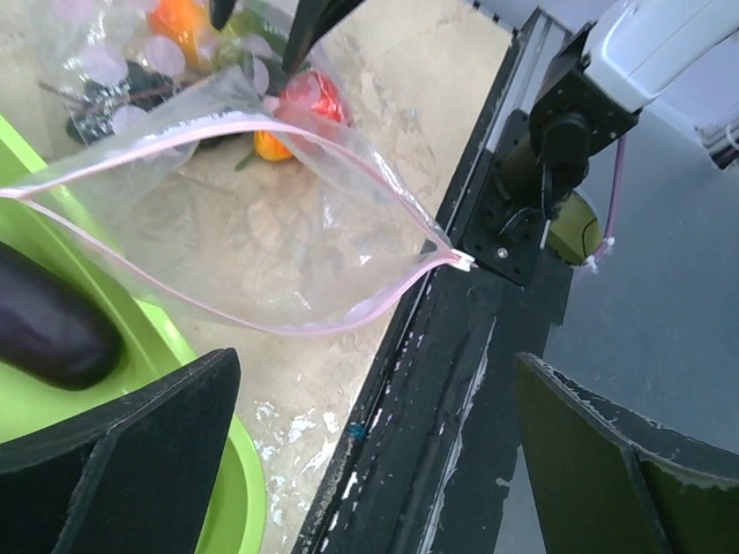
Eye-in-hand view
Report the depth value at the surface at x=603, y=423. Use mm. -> Somewhere near 87 mm.
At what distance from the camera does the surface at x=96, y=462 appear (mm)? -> About 81 mm.
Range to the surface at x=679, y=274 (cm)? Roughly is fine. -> That's 51 cm.
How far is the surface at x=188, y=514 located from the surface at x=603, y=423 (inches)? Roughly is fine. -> They're about 4 in apart.
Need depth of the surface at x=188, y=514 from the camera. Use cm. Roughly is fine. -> About 12 cm.
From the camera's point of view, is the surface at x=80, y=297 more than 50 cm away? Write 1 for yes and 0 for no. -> 0
